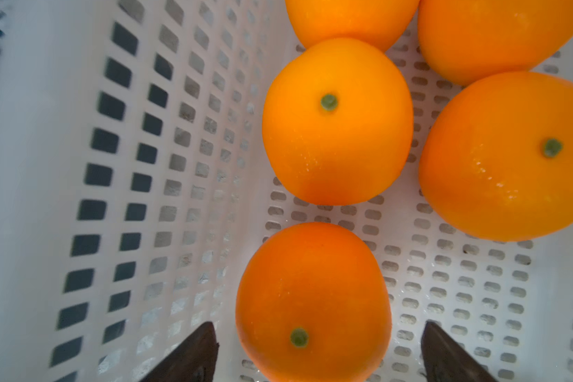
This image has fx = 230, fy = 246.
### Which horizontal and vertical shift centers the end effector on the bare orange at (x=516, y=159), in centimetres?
right: 8.0 centimetres and up: 5.9 centimetres

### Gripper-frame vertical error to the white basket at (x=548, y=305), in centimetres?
down: 2.9 centimetres

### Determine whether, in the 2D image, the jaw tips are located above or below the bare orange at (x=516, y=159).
below

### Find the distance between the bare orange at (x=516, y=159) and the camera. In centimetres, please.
9.4 centimetres

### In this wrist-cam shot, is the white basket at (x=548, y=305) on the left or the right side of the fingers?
right

